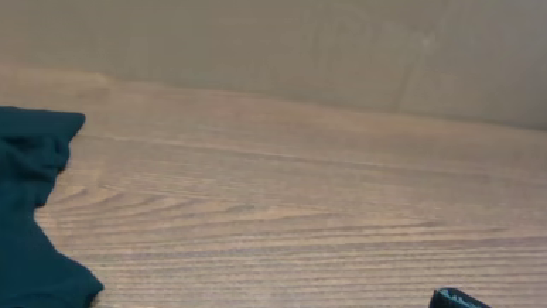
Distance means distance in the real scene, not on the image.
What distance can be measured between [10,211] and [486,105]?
661 mm

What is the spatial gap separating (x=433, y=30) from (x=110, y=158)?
0.452 meters

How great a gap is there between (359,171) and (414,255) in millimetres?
126

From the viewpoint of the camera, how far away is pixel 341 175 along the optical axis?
1.634ft

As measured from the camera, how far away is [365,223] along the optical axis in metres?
0.435

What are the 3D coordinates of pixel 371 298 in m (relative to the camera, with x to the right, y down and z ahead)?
(0.070, 0.107, 0.354)

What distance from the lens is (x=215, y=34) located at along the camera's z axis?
0.576 meters

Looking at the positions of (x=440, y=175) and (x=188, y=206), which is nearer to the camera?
(x=188, y=206)

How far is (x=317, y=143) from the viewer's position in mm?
550

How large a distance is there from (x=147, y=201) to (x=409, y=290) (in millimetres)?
220

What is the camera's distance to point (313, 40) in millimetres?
606

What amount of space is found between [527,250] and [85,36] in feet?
1.741

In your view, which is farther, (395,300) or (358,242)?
(358,242)

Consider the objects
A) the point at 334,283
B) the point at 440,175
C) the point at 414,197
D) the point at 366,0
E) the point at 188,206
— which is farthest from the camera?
the point at 366,0

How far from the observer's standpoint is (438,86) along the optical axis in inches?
27.05

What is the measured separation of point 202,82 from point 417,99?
31.2 centimetres

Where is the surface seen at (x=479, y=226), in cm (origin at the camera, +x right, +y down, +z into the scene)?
(19.8, 7.0, 47.8)

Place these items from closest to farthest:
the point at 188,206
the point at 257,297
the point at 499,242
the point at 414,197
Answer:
the point at 257,297 < the point at 188,206 < the point at 499,242 < the point at 414,197

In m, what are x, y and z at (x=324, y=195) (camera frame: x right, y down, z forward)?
(0.047, 0.040, 0.458)

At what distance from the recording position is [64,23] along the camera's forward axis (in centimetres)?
53.0

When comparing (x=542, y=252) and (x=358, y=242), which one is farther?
(x=542, y=252)

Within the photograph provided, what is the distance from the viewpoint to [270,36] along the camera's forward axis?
0.591 metres

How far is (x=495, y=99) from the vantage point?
2.364 feet
